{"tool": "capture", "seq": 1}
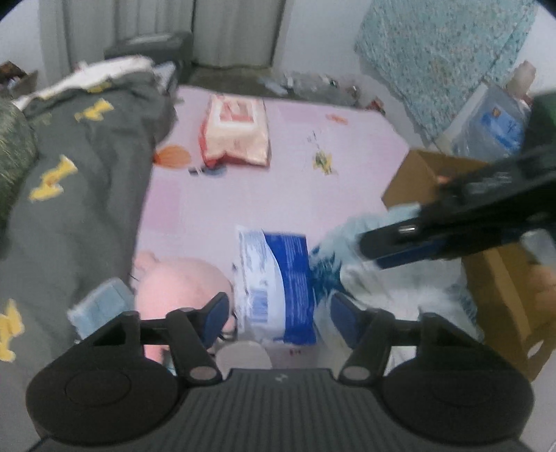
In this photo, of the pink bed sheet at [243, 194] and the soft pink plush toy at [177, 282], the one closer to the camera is the soft pink plush toy.
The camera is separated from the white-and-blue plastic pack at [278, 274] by 26.8 centimeters.
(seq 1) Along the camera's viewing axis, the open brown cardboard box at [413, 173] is 35.9 centimeters out.
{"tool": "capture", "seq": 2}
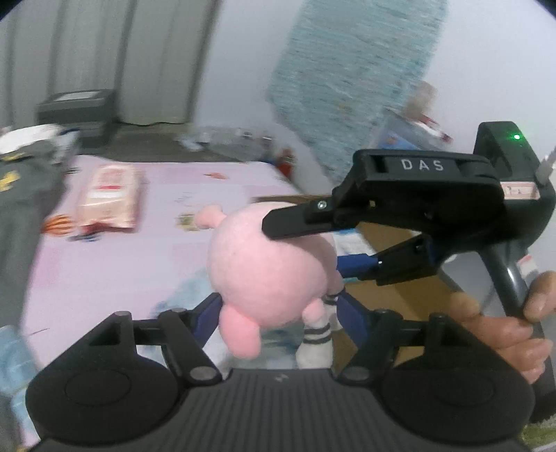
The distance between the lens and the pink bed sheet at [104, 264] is 35.3 centimeters.
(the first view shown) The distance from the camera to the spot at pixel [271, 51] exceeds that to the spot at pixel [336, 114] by 126.8 centimeters.
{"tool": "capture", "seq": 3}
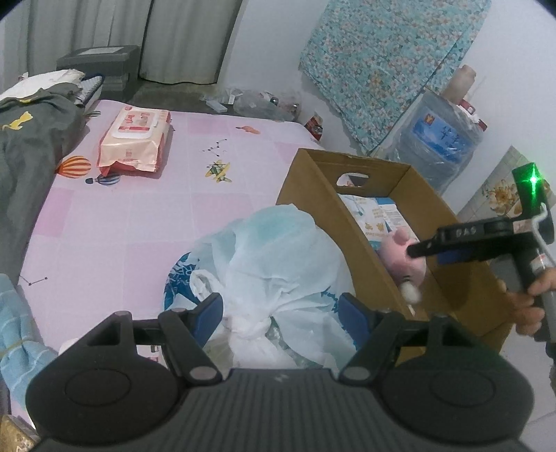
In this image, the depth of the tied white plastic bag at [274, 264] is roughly 22.6 centimeters.
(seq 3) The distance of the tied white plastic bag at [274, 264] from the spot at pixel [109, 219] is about 25.6 centimeters.
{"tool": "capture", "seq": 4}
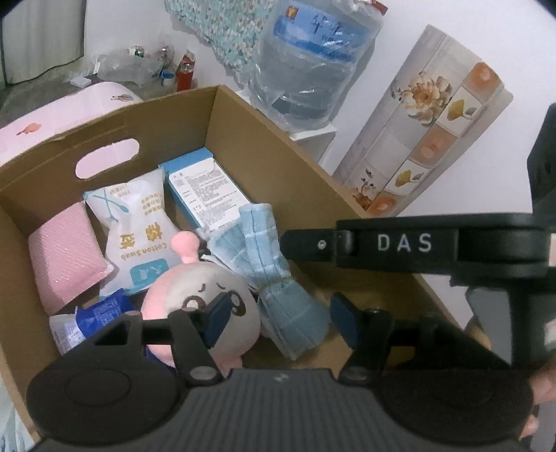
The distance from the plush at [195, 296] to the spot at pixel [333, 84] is 63.5 centimeters.
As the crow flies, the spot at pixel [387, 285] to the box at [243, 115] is 23.2 centimeters.
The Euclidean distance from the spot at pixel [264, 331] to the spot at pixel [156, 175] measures 19.5 centimeters.
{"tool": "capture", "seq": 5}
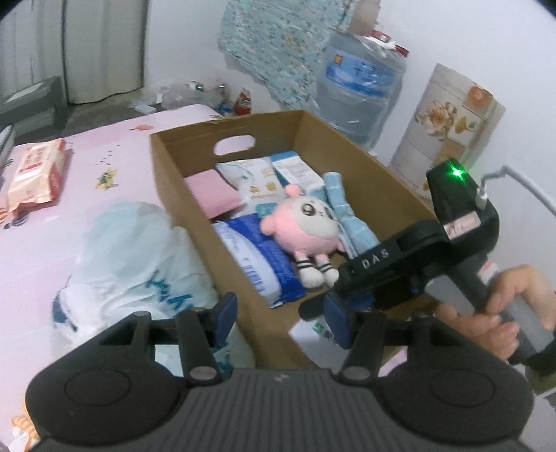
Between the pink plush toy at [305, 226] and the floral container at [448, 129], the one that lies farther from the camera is the floral container.
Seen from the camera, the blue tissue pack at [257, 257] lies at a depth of 30.0 centimeters.
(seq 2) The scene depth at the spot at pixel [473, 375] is 4.7 centimeters.
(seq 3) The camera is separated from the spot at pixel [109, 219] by 30.9 centimeters.
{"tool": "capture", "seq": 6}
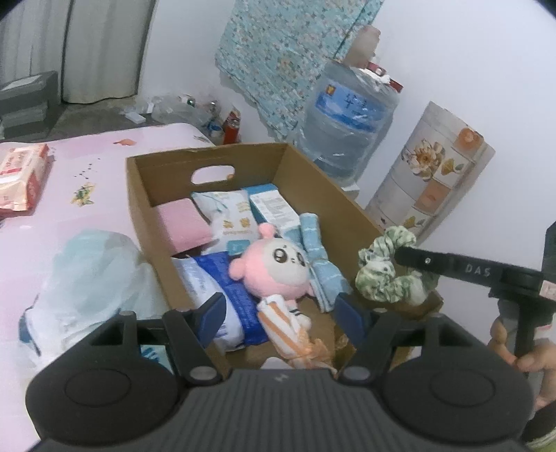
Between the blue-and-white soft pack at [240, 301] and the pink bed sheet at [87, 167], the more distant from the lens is the pink bed sheet.
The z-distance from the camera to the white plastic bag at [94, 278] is 18.3 centimeters.
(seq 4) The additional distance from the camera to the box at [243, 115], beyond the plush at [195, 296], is 9.4 centimeters.
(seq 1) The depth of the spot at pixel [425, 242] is 13.4 centimeters.
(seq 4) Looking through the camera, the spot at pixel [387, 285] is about 22.5 centimeters away.
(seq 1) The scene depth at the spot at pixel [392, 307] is 22.9 centimeters.
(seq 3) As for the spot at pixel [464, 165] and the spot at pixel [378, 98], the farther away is the spot at pixel [378, 98].
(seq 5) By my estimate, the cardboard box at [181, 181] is 26.2 centimeters from the camera.
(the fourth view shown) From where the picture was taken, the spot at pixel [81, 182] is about 21.3 centimeters away.
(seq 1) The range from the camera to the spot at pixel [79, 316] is 16.5 centimeters.
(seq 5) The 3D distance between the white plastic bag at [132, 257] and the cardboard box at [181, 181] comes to 10.2 centimeters.
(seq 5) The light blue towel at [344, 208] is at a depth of 38.5 centimeters.
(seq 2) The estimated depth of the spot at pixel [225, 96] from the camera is 193.7 centimeters.
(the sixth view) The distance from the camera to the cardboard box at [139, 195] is 26.0 centimeters.
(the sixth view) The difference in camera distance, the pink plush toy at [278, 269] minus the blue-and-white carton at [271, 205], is -16.3 centimeters.
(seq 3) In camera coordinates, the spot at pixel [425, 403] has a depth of 4.3 centimeters.
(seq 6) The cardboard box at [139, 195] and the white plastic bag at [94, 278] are 11.4 centimeters apart.
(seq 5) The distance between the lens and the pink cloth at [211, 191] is 37.3 centimeters.
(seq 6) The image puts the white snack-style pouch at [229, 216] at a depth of 39.7 centimeters.
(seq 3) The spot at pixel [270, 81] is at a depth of 193.2 centimeters.
